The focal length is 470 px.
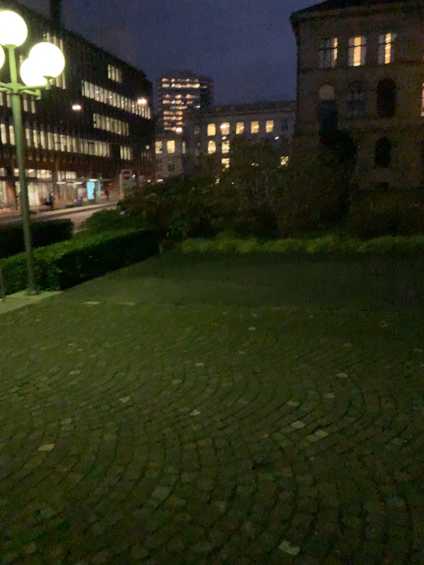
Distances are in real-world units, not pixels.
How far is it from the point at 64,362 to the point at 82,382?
570 mm

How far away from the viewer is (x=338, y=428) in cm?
304

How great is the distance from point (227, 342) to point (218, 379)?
0.94 m

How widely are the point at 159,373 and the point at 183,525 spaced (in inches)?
75.5

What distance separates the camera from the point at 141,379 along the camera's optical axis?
394 centimetres

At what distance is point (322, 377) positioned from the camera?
3.87 m

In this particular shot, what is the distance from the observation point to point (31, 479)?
8.62 ft

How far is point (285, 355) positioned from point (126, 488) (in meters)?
2.23

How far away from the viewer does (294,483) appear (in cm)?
249

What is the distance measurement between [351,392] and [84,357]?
2476 mm

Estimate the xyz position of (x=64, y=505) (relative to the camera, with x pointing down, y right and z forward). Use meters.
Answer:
(1.16, -0.75, 2.39)

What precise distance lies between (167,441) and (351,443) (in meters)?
1.13

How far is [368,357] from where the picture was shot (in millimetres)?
4242

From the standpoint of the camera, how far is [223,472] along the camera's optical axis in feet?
8.61

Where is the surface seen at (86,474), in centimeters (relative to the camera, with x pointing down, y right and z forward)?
(112, -70, 265)

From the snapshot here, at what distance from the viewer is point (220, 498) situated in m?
2.39

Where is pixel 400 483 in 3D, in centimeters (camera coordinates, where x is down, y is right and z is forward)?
(108, 98, 246)

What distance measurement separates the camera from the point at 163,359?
14.4 feet
